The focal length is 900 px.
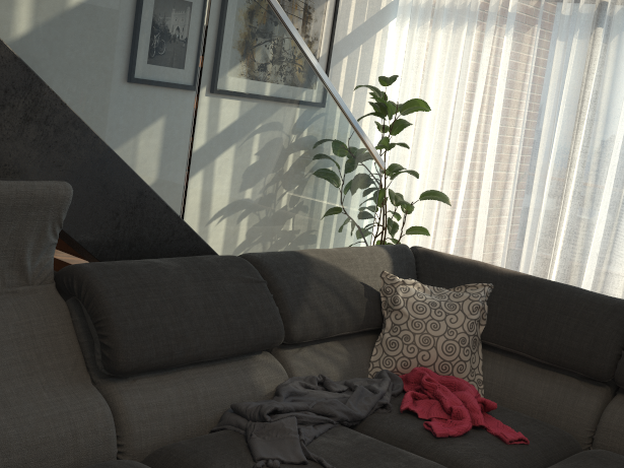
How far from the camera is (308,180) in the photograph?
10.9 feet

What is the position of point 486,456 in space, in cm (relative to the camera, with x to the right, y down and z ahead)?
(47, 59, 242)

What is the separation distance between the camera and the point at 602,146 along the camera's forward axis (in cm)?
461

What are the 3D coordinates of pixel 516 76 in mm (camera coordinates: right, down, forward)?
(1112, -854, 4857)

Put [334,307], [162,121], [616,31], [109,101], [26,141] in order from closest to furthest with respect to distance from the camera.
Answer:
1. [26,141]
2. [109,101]
3. [162,121]
4. [334,307]
5. [616,31]

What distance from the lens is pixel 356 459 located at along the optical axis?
2263mm

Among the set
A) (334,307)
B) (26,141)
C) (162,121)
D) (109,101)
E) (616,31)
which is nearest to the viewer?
(26,141)

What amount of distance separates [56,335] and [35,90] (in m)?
0.63

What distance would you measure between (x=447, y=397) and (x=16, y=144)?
1418mm

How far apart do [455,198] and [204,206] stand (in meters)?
2.57

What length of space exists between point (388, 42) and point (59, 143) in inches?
131

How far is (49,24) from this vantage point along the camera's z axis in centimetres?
237

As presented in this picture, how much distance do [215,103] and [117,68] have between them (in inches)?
15.9

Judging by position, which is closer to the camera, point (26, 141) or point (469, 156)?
point (26, 141)

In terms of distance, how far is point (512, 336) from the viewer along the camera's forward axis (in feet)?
9.99

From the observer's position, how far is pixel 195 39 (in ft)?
9.06

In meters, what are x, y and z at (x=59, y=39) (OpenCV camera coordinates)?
(-0.68, -0.52, 2.40)

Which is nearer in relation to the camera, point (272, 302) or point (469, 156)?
point (272, 302)

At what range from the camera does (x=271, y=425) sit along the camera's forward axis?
2.29 m

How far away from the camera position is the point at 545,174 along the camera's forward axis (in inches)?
186

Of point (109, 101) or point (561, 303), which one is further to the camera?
point (561, 303)

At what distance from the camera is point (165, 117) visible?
8.98 ft

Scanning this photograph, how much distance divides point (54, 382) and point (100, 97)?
83cm
